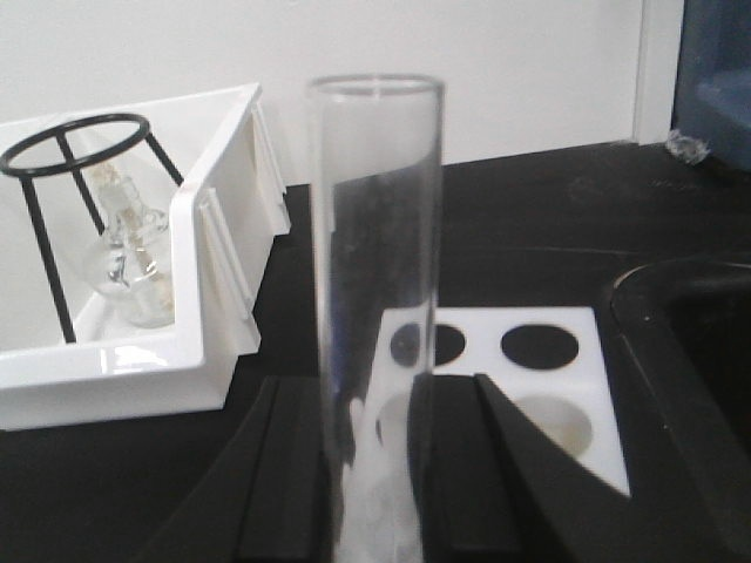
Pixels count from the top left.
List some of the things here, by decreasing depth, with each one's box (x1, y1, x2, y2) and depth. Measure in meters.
crumpled clear plastic: [665, 129, 711, 165]; 0.458 m
clear glass flask: [82, 163, 174, 328]; 0.337 m
white plastic box: [0, 84, 290, 429]; 0.318 m
white plate with holes: [434, 307, 630, 495]; 0.302 m

